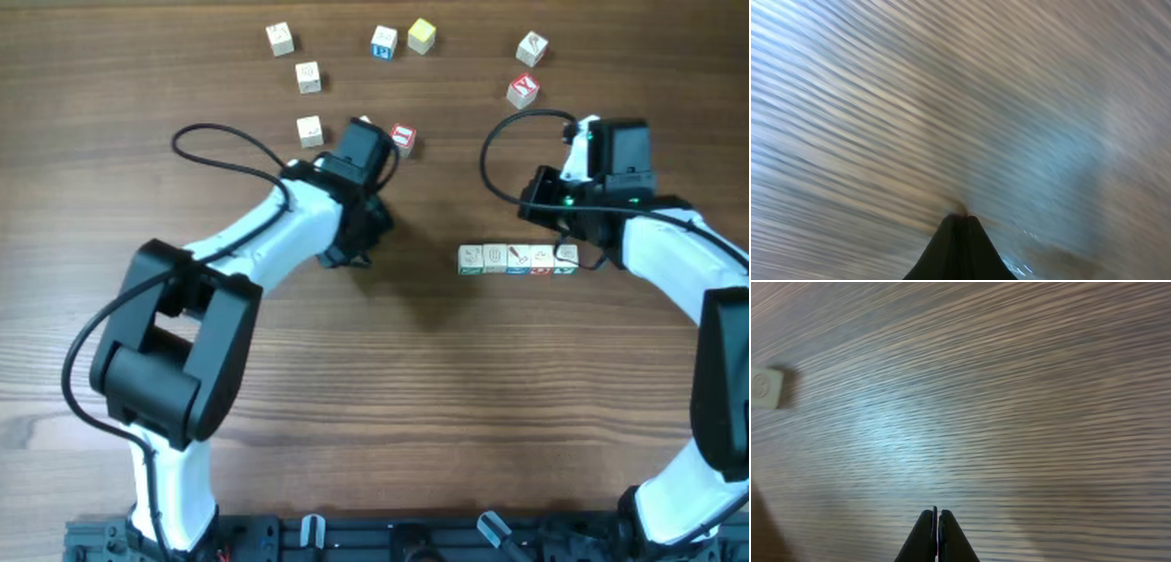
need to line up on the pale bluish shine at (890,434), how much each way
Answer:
Left 1.1 inches and up 0.1 inches.
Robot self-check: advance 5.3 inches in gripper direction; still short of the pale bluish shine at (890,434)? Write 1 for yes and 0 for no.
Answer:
0
